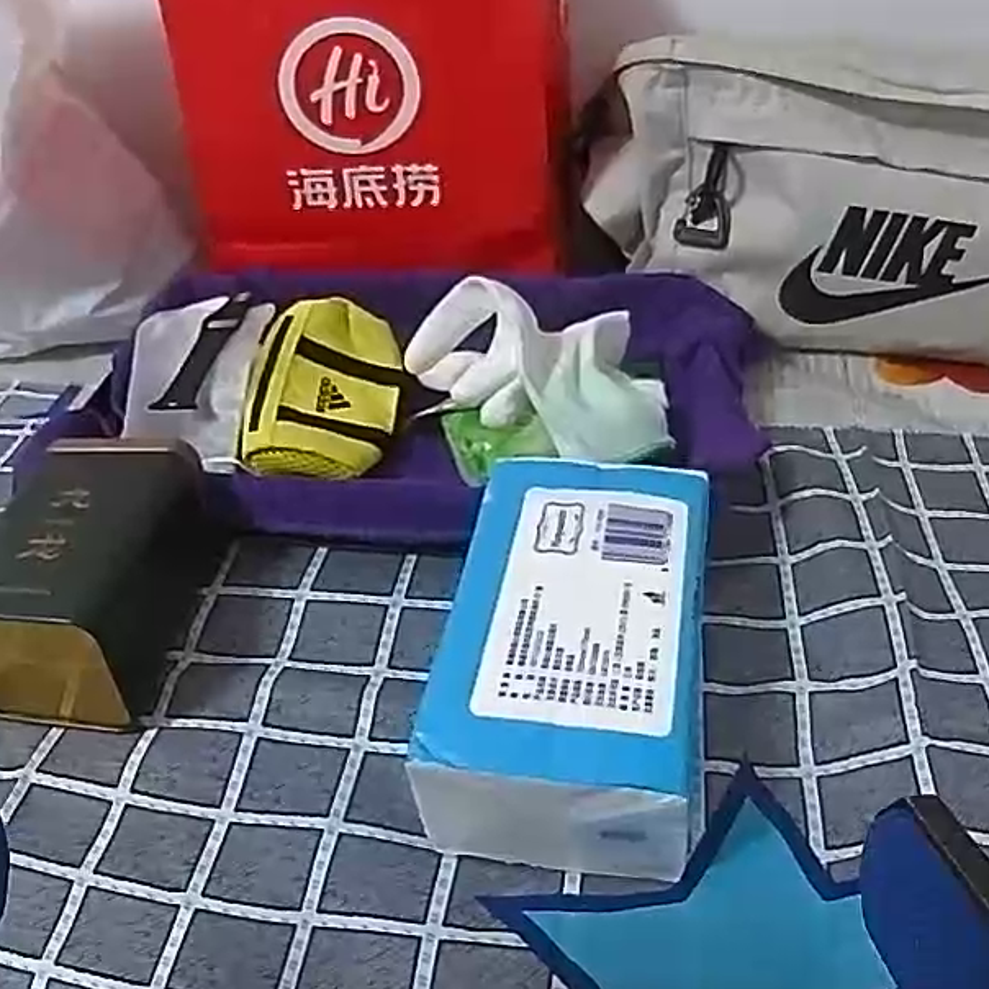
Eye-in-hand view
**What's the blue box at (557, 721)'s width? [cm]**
~9 cm

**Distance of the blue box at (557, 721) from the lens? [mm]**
~308 mm

